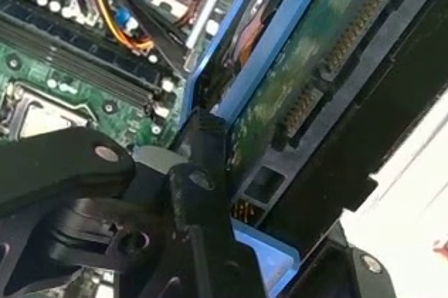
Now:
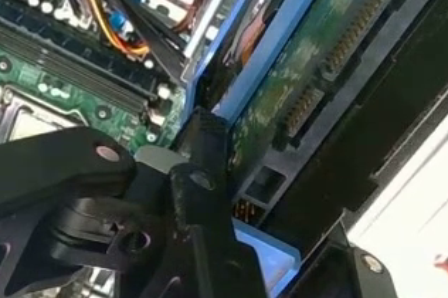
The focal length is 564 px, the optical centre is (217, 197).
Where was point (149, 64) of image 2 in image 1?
[153, 58]
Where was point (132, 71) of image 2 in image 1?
[137, 66]
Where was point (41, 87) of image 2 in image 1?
[50, 83]
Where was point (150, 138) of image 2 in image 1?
[155, 130]
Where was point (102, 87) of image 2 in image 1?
[109, 81]
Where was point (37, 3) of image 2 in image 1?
[46, 2]
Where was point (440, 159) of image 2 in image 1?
[435, 147]
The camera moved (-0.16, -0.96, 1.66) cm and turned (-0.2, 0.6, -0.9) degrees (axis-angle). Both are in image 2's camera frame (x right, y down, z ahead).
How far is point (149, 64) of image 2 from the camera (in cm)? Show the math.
In image 1: (153, 58)
Lens distortion: small
With the camera's turn undone = (153, 58) rotated by (0.2, -0.6, 0.9) degrees = (149, 55)
Shift in y = 55 − 64 = -9 px, too small to triangulate
Depth by eye ≈ 38.2 cm
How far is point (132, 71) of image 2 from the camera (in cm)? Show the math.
In image 1: (137, 66)
Lens distortion: small
With the camera's turn undone = (137, 66) rotated by (0.2, -0.6, 0.9) degrees = (133, 62)
Shift in y = 62 − 71 = -9 px, too small to triangulate
Depth by eye ≈ 38.1 cm
